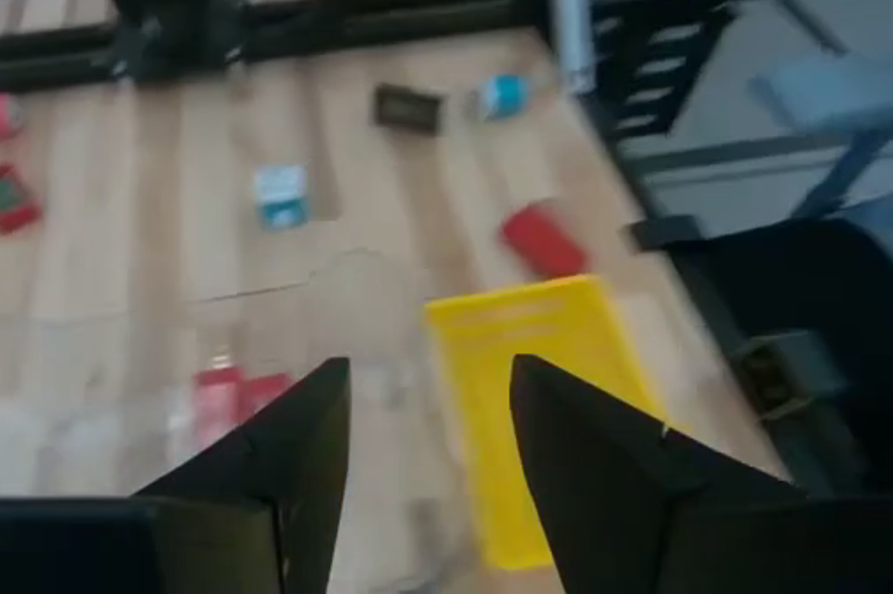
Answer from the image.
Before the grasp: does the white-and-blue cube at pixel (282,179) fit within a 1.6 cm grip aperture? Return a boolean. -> False
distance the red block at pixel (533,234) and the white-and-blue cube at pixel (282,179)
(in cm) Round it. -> 20 cm
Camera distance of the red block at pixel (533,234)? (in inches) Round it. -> 17 in
